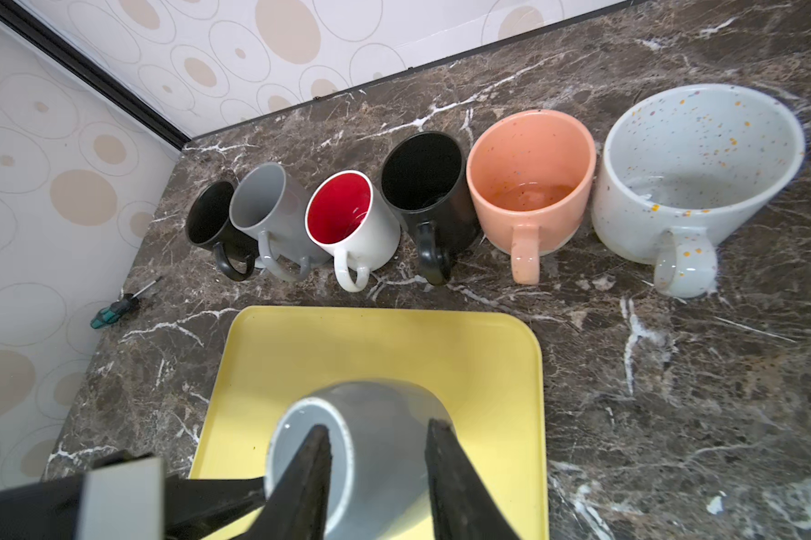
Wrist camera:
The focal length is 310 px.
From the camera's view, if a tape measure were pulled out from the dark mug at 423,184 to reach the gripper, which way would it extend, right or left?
left
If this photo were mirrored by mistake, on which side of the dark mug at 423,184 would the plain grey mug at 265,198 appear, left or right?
right
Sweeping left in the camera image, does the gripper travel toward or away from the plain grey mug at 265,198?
toward
